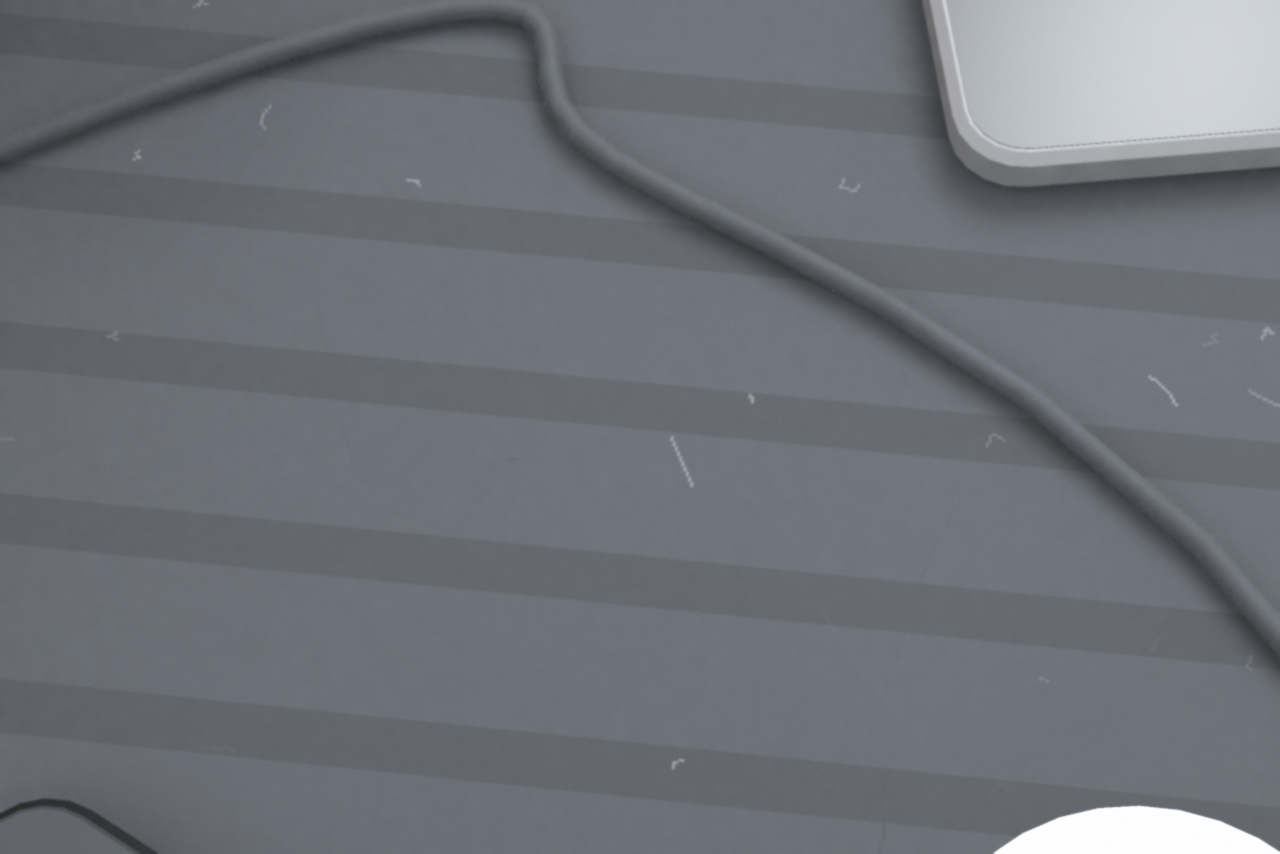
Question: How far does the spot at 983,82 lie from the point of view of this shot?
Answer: 14.4 inches, roughly.

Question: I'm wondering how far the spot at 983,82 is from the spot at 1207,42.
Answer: Just about 1.3 inches.

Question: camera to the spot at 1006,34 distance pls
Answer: Looks like 14.6 inches.

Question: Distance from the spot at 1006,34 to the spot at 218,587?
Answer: Somewhere around 5.5 inches.

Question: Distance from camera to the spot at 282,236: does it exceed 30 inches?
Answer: no

